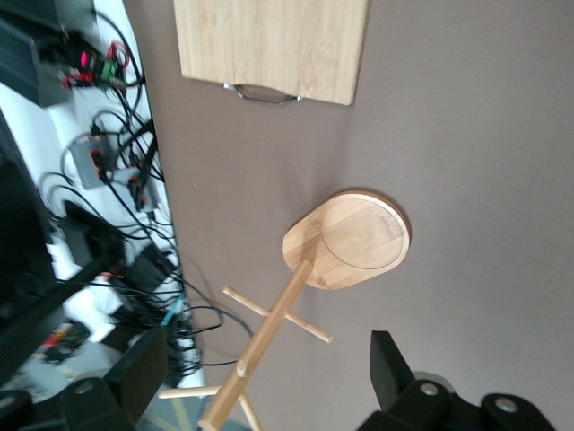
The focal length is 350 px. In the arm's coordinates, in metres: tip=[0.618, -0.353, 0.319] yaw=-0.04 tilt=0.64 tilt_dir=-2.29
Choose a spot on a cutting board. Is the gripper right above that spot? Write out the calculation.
Cutting board: pixel (270, 46)
Where the gripper would land: (396, 135)
Offset right in the picture ≈ -0.154 m
Offset up in the picture ≈ 0.094 m
Picture right, in the arm's axes = (cos(yaw), sin(yaw)) = (cos(-0.04), sin(-0.04)) = (0.999, -0.040)
Picture up, in the arm's axes = (-sin(yaw), cos(yaw)) = (0.040, 0.999)
Move = offset right · picture right + offset up · picture up = -0.154 · (0.999, -0.040) + 0.094 · (0.040, 0.999) = (-0.150, 0.100) m
Target = tip + move = (0.618, -0.353) + (-0.150, 0.100) = (0.468, -0.253) m
Length of the move = √((-0.150)² + 0.100²) = 0.180 m
Lined up (within 0.02 m)? 0.180 ≥ 0.02, so no
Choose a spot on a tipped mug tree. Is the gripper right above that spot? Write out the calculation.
Tipped mug tree: pixel (345, 241)
Where the gripper would land: (396, 135)
Offset right in the picture ≈ -0.048 m
Offset up in the picture ≈ -0.165 m
Picture right, in the arm's axes = (cos(yaw), sin(yaw)) = (cos(-0.04), sin(-0.04)) = (0.999, -0.040)
Picture up, in the arm's axes = (-sin(yaw), cos(yaw)) = (0.040, 0.999)
Move = offset right · picture right + offset up · picture up = -0.048 · (0.999, -0.040) + (-0.165) · (0.040, 0.999) = (-0.055, -0.163) m
Target = tip + move = (0.618, -0.353) + (-0.055, -0.163) = (0.563, -0.516) m
Length of the move = √((-0.055)² + (-0.163)²) = 0.172 m
Lined up (within 0.02 m)? 0.172 ≥ 0.02, so no
